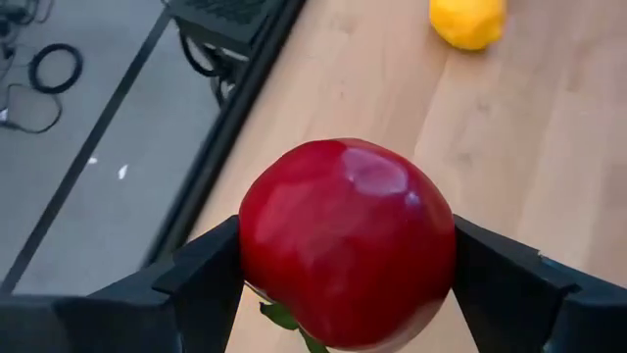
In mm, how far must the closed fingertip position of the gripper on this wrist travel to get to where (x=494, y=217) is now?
183

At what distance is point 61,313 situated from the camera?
35 millimetres

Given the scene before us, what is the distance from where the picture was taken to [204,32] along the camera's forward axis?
0.74 m

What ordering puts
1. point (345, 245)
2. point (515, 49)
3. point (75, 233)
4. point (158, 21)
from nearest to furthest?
point (345, 245), point (515, 49), point (75, 233), point (158, 21)

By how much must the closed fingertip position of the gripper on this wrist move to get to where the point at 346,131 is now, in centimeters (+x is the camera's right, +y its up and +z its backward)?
(1.7, 6.1, -17.3)

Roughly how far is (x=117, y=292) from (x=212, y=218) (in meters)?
0.23

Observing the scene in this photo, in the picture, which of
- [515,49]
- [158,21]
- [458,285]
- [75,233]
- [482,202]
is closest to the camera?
[458,285]

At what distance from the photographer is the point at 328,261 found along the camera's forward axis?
0.242 feet

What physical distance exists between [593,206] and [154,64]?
5.526 feet

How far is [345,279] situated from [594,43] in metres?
0.33

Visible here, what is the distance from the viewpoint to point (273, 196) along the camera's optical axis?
0.275 ft

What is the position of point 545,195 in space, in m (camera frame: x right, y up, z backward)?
(0.175, -0.012, -0.239)

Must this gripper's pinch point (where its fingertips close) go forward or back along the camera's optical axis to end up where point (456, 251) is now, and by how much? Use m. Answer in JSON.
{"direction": "back", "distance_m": 0.018}

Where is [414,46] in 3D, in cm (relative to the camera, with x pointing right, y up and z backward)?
(9.2, 12.4, -29.4)

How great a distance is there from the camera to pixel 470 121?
0.27m

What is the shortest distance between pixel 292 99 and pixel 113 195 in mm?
1322

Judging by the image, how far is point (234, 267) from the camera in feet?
0.28

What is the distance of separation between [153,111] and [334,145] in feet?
5.05

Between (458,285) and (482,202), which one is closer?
(458,285)

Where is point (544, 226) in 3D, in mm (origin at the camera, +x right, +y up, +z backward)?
(170, -34, -234)

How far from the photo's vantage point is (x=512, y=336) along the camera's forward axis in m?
0.07

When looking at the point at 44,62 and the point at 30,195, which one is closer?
the point at 30,195

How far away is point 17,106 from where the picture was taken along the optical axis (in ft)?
5.14

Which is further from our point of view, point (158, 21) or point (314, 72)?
point (158, 21)

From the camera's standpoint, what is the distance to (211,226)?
0.919 ft

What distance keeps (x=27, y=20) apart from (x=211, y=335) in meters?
2.46

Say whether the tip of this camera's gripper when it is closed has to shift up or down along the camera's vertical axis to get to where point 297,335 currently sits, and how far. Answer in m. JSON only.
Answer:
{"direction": "down", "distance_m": 0.101}
